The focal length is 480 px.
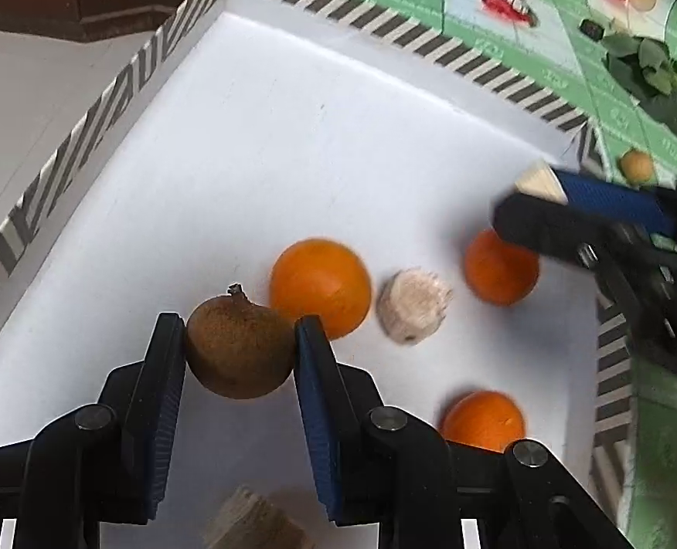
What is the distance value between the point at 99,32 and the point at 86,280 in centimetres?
147.9

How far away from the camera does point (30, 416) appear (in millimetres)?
121

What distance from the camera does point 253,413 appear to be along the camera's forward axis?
14.9cm

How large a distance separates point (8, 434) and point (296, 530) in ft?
0.299

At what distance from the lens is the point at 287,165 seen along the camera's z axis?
7.78 inches

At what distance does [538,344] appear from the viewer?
19.9cm

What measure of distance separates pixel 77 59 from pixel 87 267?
1.410 meters

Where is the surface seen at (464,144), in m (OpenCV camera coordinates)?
(0.070, -0.067, 0.243)

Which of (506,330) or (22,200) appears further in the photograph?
(506,330)

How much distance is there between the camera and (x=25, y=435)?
11.8 centimetres

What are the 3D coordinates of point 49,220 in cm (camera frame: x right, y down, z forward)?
(-9.4, -1.6, 13.5)

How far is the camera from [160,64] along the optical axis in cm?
17.6

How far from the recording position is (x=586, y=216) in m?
0.131

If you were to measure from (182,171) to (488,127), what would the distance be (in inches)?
6.89

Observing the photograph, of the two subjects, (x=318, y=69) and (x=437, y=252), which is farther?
(x=318, y=69)

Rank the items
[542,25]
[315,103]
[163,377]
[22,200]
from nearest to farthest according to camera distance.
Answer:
1. [163,377]
2. [22,200]
3. [315,103]
4. [542,25]

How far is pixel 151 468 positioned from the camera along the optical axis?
0.071 metres
